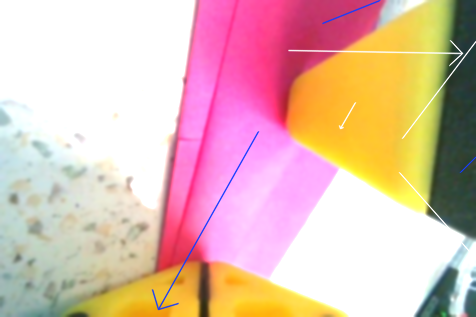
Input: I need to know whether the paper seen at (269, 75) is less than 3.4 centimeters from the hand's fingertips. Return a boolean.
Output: false
